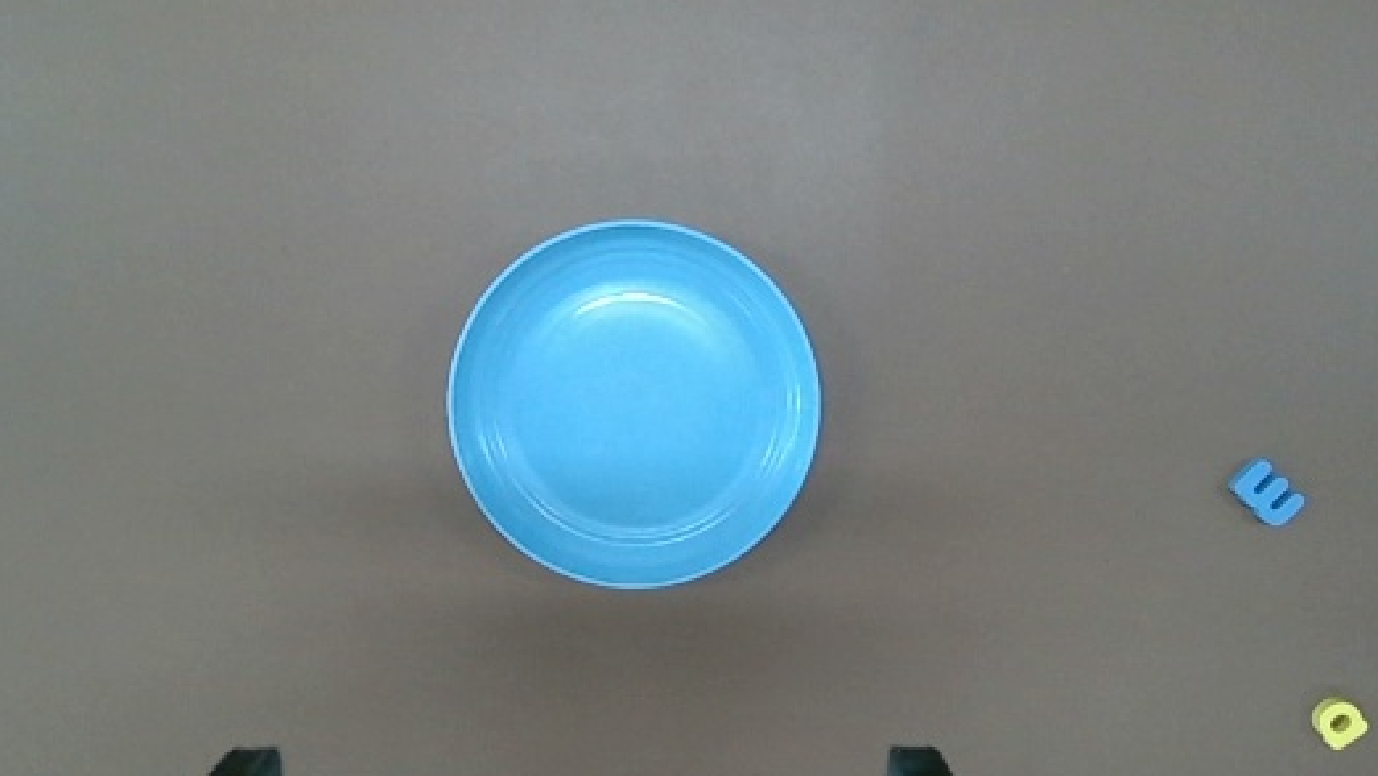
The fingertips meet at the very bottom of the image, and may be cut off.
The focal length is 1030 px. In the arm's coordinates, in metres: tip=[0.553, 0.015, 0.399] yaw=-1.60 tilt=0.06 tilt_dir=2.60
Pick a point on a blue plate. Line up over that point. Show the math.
Blue plate: pixel (634, 405)
Going straight down, the gripper lands at: (654, 397)
Offset right in the picture: about -0.011 m
Offset up in the picture: about -0.004 m
Picture right, in the arm's axes = (cos(yaw), sin(yaw)) = (cos(-1.60), sin(-1.60)) = (-0.029, -1.000)
Picture up, in the arm's axes = (-sin(yaw), cos(yaw)) = (1.000, -0.029)
Move = offset right * picture right + offset up * picture up = -0.011 * (-0.029, -1.000) + (-0.004) * (1.000, -0.029) = (-0.004, 0.011) m
Target = tip + move = (0.553, 0.015) + (-0.004, 0.011) = (0.549, 0.026) m
Distance to move = sqrt((-0.004)^2 + 0.011^2) = 0.012 m
Lined up before the move (within 0.02 m)? 0.012 < 0.02, so yes
